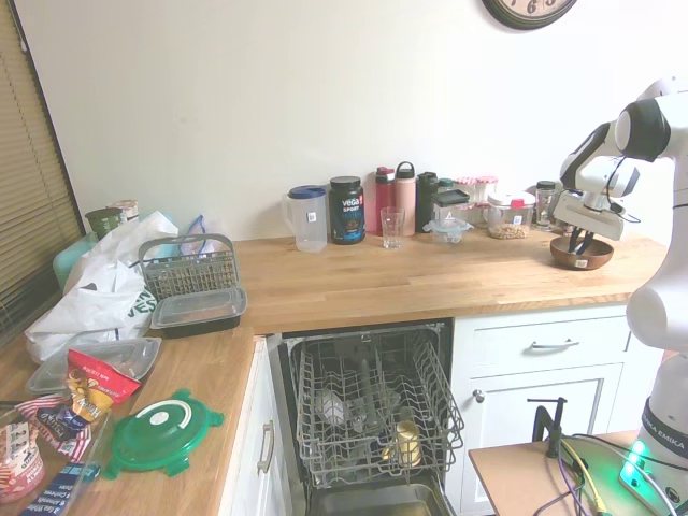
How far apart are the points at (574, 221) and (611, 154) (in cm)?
35.3
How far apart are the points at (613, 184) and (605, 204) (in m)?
0.12
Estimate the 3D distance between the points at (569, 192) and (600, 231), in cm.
14.2
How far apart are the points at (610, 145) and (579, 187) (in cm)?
19.8
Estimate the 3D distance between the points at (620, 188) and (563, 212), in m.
0.22
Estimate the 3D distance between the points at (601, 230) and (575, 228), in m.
0.07
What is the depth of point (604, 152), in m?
0.96
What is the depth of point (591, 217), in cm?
123.3
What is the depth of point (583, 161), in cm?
103.5
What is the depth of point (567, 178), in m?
1.11
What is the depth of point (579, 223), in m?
1.26
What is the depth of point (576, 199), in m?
1.25
